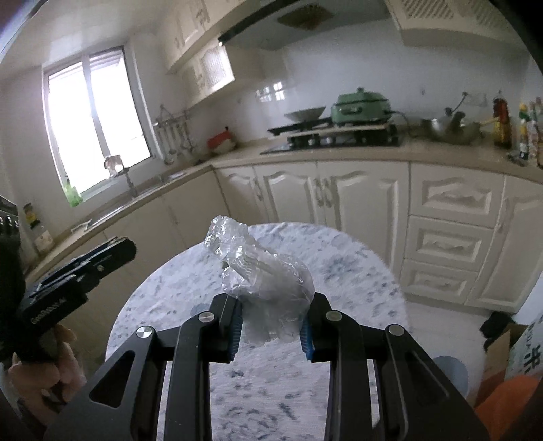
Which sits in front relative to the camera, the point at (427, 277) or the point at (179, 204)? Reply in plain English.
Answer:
The point at (427, 277) is in front.
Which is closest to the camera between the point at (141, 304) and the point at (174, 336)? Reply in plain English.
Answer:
The point at (174, 336).
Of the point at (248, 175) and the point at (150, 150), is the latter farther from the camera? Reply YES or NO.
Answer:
YES
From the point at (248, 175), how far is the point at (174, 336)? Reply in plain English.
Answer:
Best guess: 1.18 metres.
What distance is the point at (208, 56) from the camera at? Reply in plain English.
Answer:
Approximately 1.21 metres.
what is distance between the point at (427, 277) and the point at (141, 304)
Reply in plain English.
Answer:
Somewhere around 1.10 metres.
